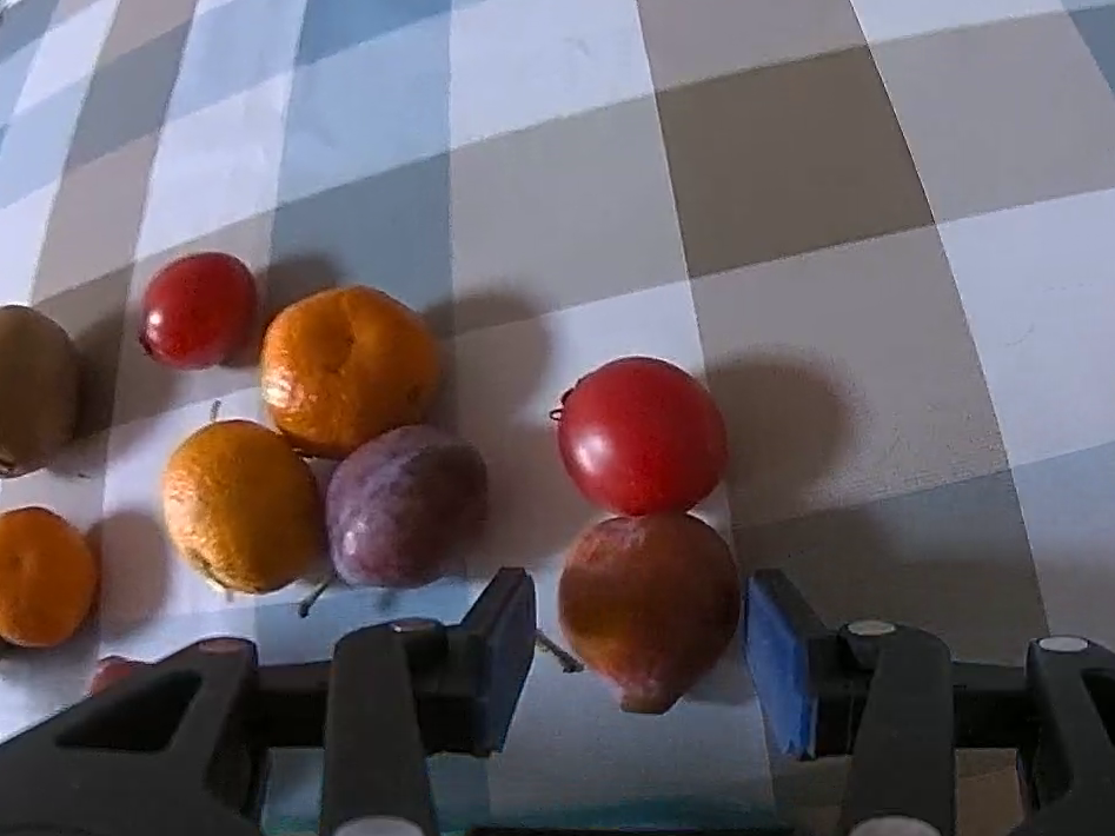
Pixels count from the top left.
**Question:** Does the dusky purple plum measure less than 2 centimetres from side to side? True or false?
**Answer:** False.

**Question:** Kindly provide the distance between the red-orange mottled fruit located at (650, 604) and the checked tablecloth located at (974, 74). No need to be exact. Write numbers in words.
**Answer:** Seventeen centimetres.

